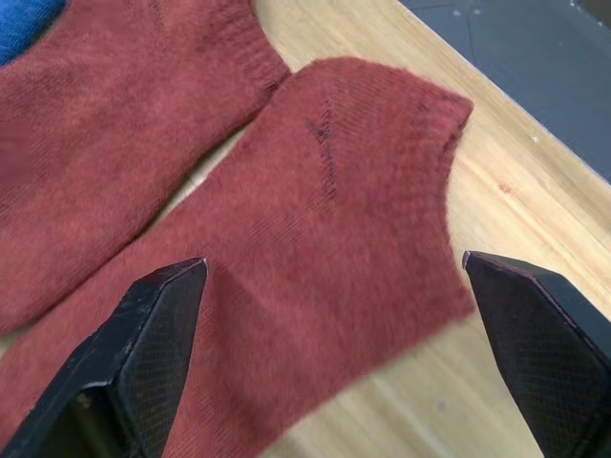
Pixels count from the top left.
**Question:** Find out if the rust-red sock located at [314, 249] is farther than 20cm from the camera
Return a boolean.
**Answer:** False

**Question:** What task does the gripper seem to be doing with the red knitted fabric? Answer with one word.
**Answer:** Grasping

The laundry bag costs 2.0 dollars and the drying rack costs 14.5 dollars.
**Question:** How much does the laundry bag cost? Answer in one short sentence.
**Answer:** The laundry bag costs 2.0 dollars.

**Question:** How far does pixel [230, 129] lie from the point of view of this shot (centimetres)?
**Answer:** The depth is 13.1cm.

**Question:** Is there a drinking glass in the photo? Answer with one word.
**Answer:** No

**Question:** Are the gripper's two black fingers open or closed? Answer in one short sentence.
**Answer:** The gripper's fingers are open.

